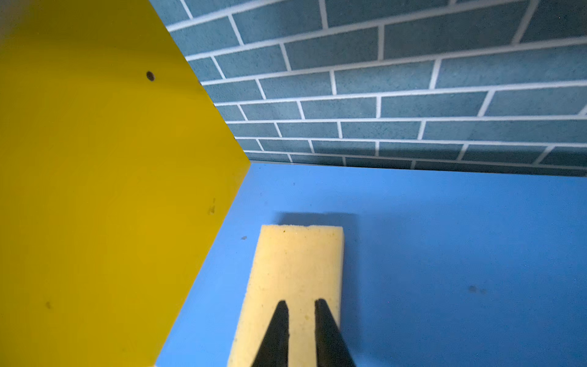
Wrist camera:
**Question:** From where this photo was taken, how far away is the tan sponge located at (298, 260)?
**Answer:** I'd say 156 mm.

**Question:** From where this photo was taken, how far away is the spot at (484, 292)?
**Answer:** I'd say 133 mm.

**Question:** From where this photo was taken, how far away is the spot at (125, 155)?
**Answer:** I'd say 134 mm.

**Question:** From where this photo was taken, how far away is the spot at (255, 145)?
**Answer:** I'd say 471 mm.

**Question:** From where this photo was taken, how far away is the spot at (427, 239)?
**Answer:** I'd say 159 mm.

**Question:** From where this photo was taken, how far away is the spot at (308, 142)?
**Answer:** I'd say 412 mm.

